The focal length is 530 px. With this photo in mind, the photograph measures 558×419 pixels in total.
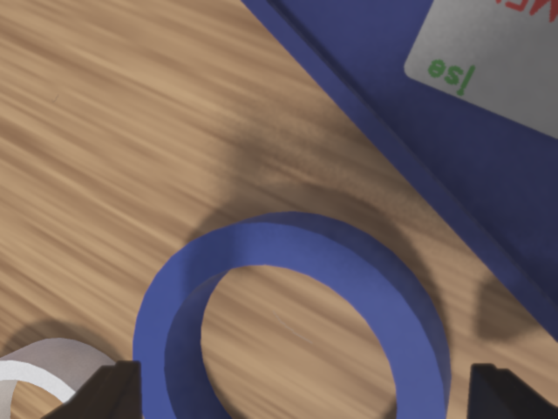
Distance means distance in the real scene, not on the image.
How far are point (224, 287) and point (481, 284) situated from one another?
0.283ft

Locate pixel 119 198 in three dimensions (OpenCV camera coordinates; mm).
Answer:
(-61, -4, 200)

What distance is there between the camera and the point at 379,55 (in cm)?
15.4

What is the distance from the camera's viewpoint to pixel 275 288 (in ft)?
0.593

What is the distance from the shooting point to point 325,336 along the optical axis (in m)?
0.176

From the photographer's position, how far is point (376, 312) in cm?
14.3

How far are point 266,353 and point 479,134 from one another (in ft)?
0.332

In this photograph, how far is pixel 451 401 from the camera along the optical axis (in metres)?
0.163

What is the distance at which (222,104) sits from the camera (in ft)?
0.587

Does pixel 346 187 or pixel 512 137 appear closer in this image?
pixel 512 137

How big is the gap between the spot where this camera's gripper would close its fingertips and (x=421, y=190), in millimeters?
63

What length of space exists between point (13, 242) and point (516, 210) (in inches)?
7.72

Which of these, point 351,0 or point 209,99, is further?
point 209,99

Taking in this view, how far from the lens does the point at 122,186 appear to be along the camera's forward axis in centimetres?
19.9

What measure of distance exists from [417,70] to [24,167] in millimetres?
160

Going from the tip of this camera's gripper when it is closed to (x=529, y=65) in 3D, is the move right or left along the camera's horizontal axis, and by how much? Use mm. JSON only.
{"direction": "right", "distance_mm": 60}

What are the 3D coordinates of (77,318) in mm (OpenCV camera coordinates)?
(-83, 45, 216)

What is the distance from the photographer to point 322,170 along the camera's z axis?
0.554 ft

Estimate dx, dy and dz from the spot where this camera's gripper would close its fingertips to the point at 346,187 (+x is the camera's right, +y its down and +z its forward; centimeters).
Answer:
(1.5, -5.2, 3.8)

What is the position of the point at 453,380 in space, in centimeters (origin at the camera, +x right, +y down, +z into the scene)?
(5.4, 5.3, 16.2)

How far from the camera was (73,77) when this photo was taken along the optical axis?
0.658 ft

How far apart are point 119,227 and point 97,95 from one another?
0.050 meters

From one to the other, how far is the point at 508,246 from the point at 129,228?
0.435 feet

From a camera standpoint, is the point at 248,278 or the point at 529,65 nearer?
the point at 529,65
